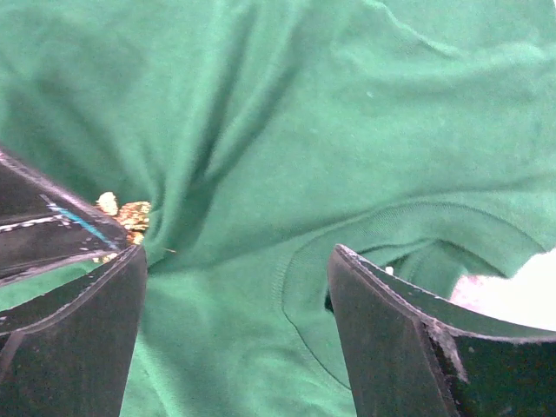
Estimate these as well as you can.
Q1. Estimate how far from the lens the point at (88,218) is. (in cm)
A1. 17.2 cm

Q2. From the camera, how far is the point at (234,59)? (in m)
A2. 0.236 m

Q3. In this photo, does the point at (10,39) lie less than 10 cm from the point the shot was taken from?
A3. no

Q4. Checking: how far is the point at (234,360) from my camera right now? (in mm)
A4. 204 mm

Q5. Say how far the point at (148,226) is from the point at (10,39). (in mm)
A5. 152 mm

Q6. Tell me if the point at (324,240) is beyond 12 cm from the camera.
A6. yes

